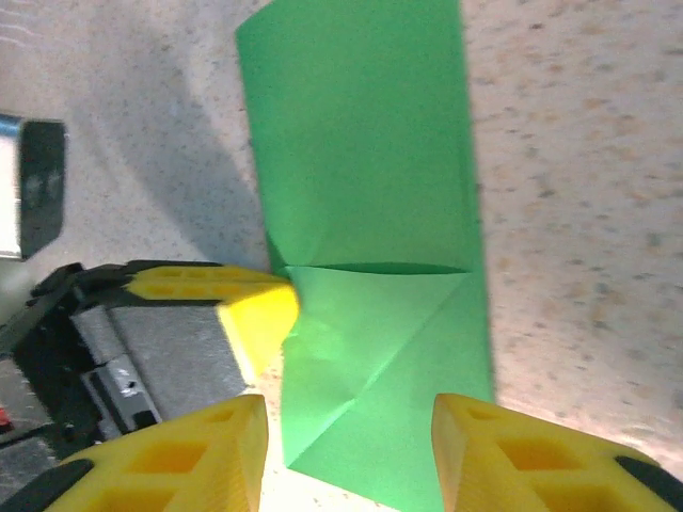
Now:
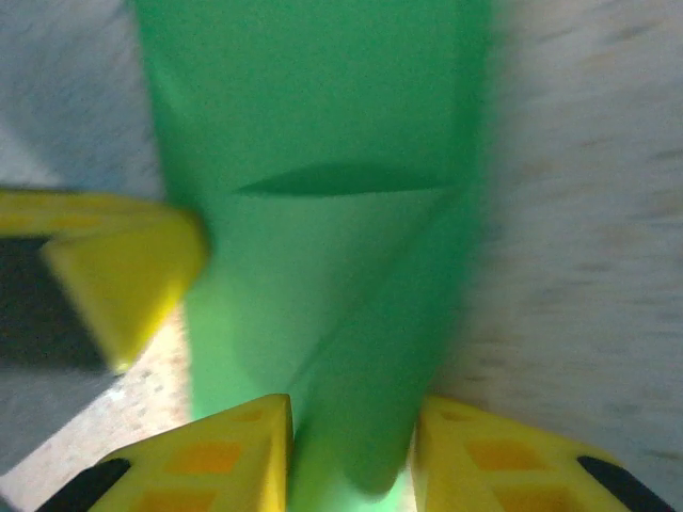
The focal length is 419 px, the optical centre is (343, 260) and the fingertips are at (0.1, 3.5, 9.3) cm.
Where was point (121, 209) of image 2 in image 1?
[248, 278]
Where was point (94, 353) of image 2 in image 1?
[239, 375]
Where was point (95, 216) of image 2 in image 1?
[234, 283]
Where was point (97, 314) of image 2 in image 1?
[241, 349]
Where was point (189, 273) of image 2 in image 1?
[290, 322]
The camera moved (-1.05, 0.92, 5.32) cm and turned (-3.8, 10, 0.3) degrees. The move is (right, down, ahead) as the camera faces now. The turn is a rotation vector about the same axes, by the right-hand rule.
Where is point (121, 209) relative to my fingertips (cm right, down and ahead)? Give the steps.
In image 1: (248, 278)
Lens distortion: small
Corrected for the turn = (248, 278) rotated by (3.8, -10, -0.3) degrees = (167, 251)
Shift in x = 167 - 121 = 46 px
Pixels from centre = 167 - 343 = -176 px
Depth = (focal length · move right - pixels from centre · move ahead) / shift = (419 · (-1.05) - (-176) · 5.32) / 46 = (-439.95 - (-936.32)) / 46 = 496.37 / 46 = 10.8 cm
Right of the camera = (x - centre x) · depth / focal length = (121 - 343) · 10.8 / 419 = -5.7 cm
Down from the camera = (y - centre y) · depth / focal length = (209 - 260) · 10.8 / 419 = -1.3 cm
Offset = (right, down, depth) - fingertips = (-5.7, -1.3, 10.8) - (0.1, 3.5, 9.3) = (-5.8, -4.8, 1.5) cm
If I closed now, would that point be between the fingertips? no
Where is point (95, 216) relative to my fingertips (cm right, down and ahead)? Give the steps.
In image 1: (234, 283)
Lens distortion: small
Corrected for the turn = (234, 283) rotated by (3.8, -10, -0.3) degrees = (152, 257)
Shift in x = 152 - 95 = 57 px
Pixels from centre = 152 - 343 = -191 px
Depth = (focal length · move right - pixels from centre · move ahead) / shift = (419 · (-1.05) - (-191) · 5.32) / 57 = (-439.95 - (-1016.12)) / 57 = 576.17 / 57 = 10.1 cm
Right of the camera = (x - centre x) · depth / focal length = (95 - 343) · 10.1 / 419 = -6.0 cm
Down from the camera = (y - centre y) · depth / focal length = (216 - 260) · 10.1 / 419 = -1.1 cm
Offset = (right, down, depth) - fingertips = (-6.0, -1.1, 10.1) - (0.1, 3.5, 9.3) = (-6.1, -4.6, 0.8) cm
If I closed now, would that point be between the fingertips? no
